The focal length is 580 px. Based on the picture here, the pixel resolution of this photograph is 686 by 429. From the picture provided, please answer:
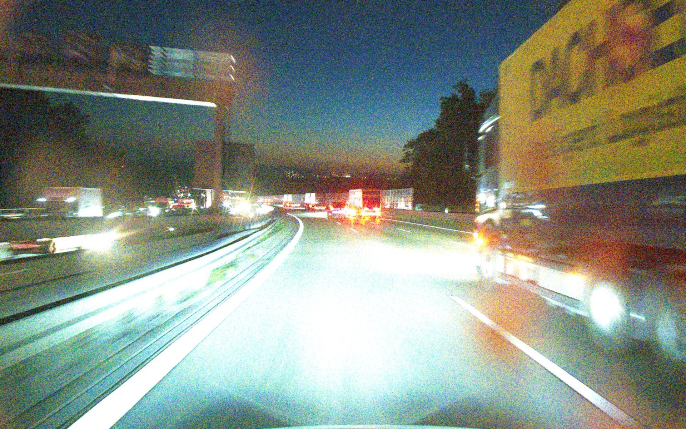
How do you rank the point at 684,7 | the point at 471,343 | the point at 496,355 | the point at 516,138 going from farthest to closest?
1. the point at 516,138
2. the point at 471,343
3. the point at 496,355
4. the point at 684,7

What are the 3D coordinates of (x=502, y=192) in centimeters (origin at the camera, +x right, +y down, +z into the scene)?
(272, -32, 1020)

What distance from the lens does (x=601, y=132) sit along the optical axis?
20.9ft

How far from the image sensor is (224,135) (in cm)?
2139

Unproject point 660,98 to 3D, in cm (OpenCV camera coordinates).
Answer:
(282, -98, 523)

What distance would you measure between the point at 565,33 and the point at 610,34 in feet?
4.11

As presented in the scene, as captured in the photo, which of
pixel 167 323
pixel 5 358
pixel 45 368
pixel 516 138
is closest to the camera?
pixel 5 358

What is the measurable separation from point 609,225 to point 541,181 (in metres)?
2.11

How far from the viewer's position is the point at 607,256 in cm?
798

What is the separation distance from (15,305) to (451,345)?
4419 mm

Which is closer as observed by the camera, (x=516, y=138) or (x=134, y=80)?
(x=516, y=138)

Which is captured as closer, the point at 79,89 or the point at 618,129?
the point at 618,129

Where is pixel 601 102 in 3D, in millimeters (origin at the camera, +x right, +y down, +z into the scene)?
(2793, -1137, 6358)

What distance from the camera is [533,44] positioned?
8.57 metres

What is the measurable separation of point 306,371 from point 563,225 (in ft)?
13.0

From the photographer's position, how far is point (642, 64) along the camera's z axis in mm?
5492

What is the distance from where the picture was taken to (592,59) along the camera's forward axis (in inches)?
259

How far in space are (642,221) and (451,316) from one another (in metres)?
3.59

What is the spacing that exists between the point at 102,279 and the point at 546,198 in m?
5.68

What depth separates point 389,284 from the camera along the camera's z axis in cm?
1211

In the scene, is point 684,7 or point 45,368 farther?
point 45,368

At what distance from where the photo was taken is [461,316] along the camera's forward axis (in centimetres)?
851

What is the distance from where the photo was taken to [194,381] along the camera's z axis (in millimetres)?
5261
